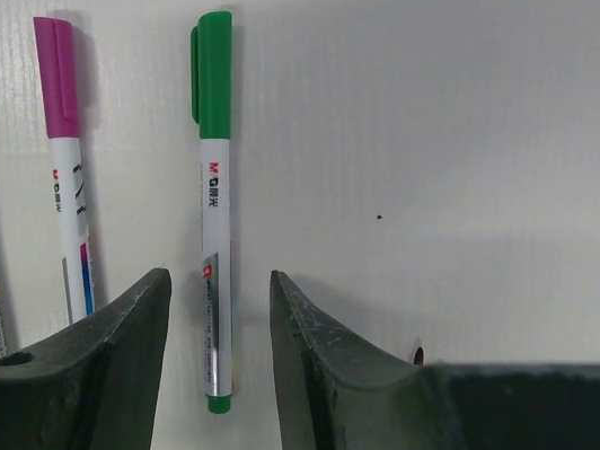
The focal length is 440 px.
If you cropped inward from the right edge of this photo, which would be cut off first, the magenta-purple cap at x=54, y=38 or the green cap at x=212, y=32?

The green cap

Project the centers of the magenta-purple cap at x=54, y=38 and the green cap at x=212, y=32 onto the image's horizontal axis. Which end of the resulting interval, right or left, comes from the green cap at x=212, y=32?

Right

